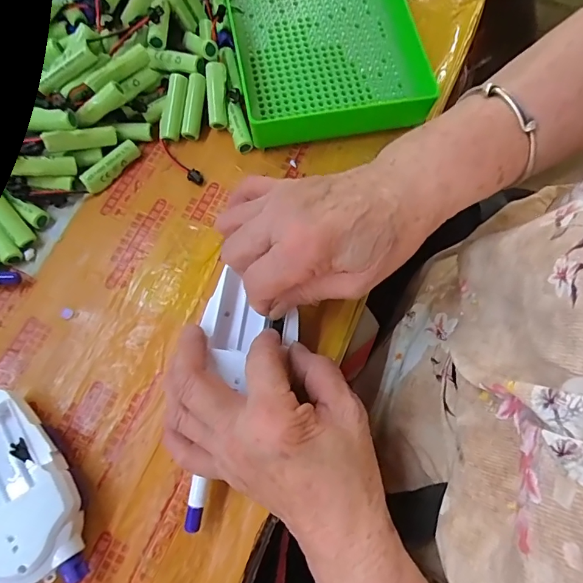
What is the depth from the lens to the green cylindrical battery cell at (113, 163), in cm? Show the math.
Edge pixels: (85, 188), (138, 147)
Real size across the line of sight ≈ 5.3 cm
Apparent size = sqrt((138 - 85)^2 + (188 - 147)^2) = 67 px
Focal length ≈ 420 px
Depth = focal length * real size / apparent size = 420 * 5.3 / 67 = 33.2 cm
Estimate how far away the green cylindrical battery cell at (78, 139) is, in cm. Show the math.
Edge pixels: (43, 143), (117, 135)
Real size across the line of sight ≈ 5.6 cm
Apparent size = sqrt((117 - 43)^2 + (143 - 135)^2) = 74 px
Depth = focal length * real size / apparent size = 420 * 5.6 / 74 = 31.8 cm
